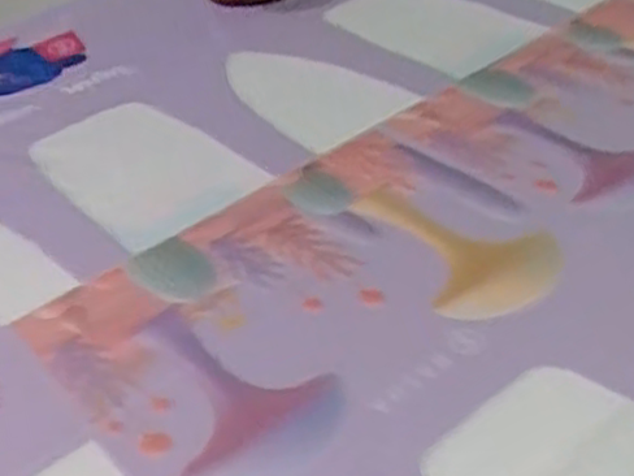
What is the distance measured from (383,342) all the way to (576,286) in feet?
0.52

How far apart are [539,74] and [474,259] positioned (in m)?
0.33

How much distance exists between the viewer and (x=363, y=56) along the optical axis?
3.374 ft

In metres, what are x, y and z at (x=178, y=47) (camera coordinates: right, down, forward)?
(-0.186, -0.256, 1.135)

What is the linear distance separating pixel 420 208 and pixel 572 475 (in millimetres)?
302

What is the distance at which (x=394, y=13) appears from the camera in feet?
3.54

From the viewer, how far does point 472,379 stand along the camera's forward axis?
63.4cm

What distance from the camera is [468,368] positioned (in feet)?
2.11

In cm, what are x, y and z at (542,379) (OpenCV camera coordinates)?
(16.1, 10.1, 61.9)

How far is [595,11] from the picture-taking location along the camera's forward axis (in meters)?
1.06

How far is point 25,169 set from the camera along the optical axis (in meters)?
0.87

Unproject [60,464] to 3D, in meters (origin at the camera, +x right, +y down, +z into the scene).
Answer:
(-0.182, 0.161, 0.592)

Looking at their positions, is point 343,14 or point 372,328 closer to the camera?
point 372,328

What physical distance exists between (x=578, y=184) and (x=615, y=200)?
1.51 inches

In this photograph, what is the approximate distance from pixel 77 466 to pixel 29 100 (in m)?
0.56

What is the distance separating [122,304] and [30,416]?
0.13 meters

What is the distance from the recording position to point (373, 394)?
0.63 meters

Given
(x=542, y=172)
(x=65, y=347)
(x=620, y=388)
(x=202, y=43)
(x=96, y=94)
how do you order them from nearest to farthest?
(x=620, y=388)
(x=65, y=347)
(x=542, y=172)
(x=96, y=94)
(x=202, y=43)

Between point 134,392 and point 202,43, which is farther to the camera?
point 202,43

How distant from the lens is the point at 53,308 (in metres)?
0.71

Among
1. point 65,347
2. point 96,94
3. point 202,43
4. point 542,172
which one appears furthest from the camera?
point 202,43

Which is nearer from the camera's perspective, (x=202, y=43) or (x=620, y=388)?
(x=620, y=388)

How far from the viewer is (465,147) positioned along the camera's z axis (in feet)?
2.86
